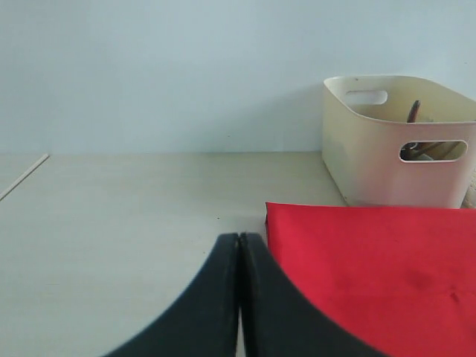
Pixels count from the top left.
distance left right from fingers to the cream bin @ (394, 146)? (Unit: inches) right 7.2 inches
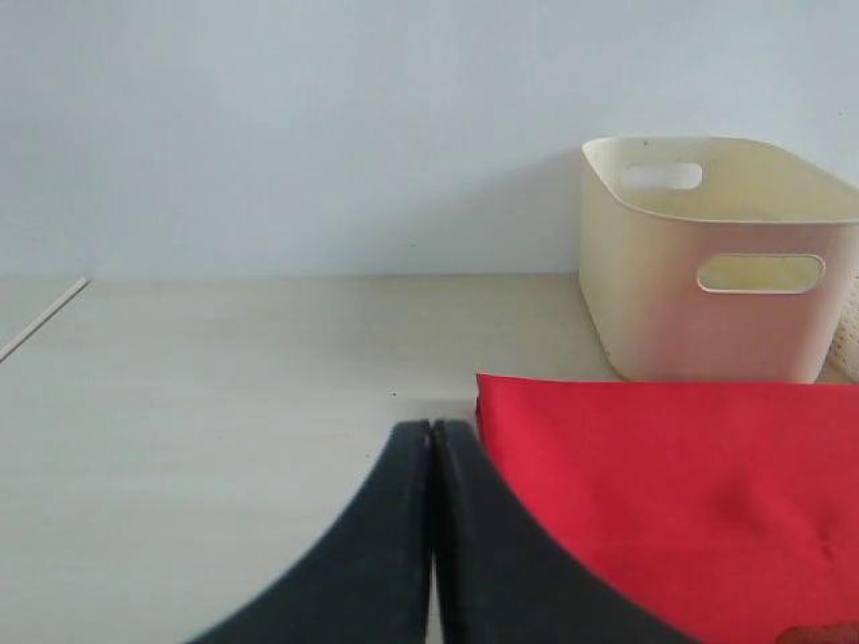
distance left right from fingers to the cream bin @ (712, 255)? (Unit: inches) right 7.5 inches
